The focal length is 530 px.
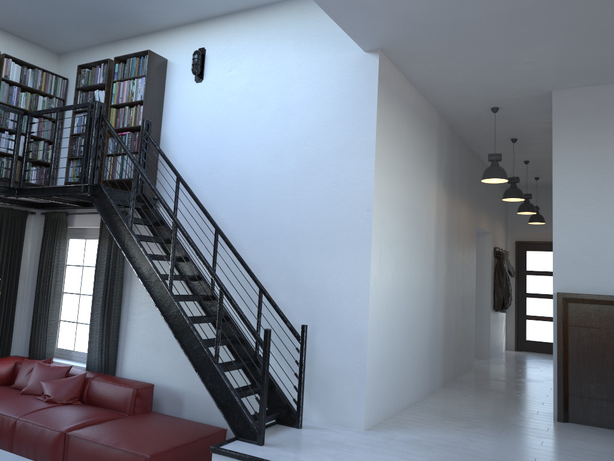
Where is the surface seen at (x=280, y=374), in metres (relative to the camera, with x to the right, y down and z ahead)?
(-0.24, 1.50, 4.84)

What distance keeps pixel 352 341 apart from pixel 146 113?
3.32 meters

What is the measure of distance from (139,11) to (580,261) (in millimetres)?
5279

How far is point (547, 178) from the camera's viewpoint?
9.99 m

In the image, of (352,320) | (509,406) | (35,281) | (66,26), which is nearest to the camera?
(352,320)

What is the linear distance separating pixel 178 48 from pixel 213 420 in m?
4.01

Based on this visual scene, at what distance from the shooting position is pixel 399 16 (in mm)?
4190

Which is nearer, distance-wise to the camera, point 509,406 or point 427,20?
point 427,20

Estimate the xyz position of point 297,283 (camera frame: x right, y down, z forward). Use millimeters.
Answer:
(-91, 679, 4890)

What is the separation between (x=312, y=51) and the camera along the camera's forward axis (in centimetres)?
516

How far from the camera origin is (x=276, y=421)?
4460 millimetres

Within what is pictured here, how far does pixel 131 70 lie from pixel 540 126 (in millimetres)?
5082

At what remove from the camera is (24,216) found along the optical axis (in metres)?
6.59

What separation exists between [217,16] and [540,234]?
7.93 meters

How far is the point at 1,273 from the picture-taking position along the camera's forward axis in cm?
630

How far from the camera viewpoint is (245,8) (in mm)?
5614

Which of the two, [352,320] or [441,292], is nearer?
[352,320]

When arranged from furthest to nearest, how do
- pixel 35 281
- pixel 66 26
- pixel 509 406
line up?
pixel 35 281
pixel 66 26
pixel 509 406

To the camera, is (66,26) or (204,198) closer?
(204,198)

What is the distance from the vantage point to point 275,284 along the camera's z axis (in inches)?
197

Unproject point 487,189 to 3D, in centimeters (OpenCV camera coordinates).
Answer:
(313, -33, 919)

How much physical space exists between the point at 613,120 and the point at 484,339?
5.08 meters

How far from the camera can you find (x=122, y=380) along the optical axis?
5.42 m
